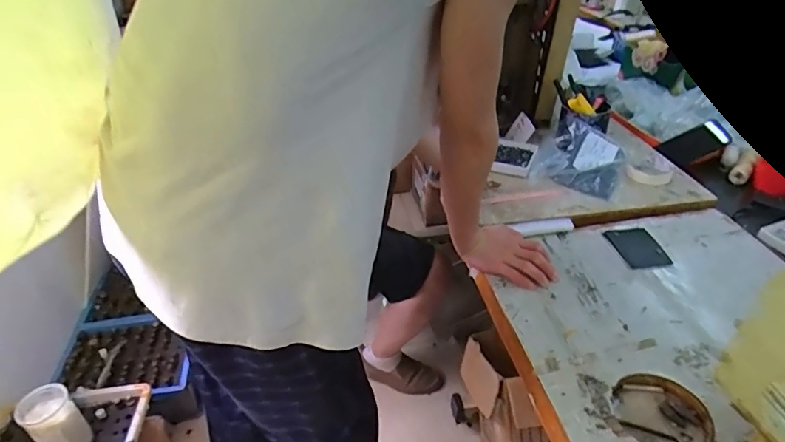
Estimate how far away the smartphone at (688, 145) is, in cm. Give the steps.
Opposite edges: (666, 157), (725, 129)
Actual span across the line of sight: about 15.5 cm
Span in the image = sqrt((725 - 666)^2 + (157 - 129)^2) = 65 px
Focal length: about 490 px
Distance from the camera = focal length * actual span / span in the image = 490 * 15.5 / 65 = 116.8 cm
